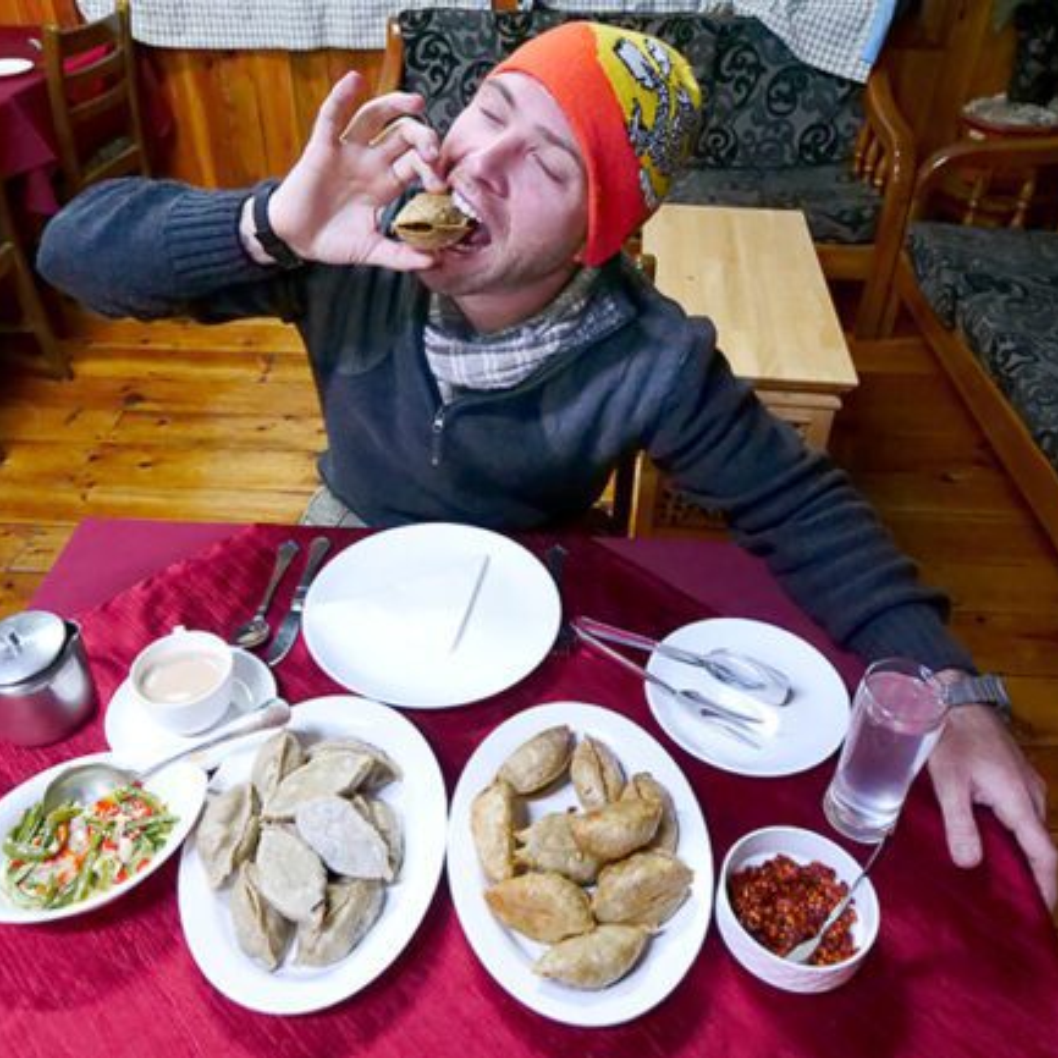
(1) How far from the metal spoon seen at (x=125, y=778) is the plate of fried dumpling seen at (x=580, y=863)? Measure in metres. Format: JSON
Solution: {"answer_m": 0.380}
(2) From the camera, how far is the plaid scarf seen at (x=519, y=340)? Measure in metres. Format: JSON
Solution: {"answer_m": 1.164}
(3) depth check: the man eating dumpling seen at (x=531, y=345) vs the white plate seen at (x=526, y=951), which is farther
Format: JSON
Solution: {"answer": "man eating dumpling"}
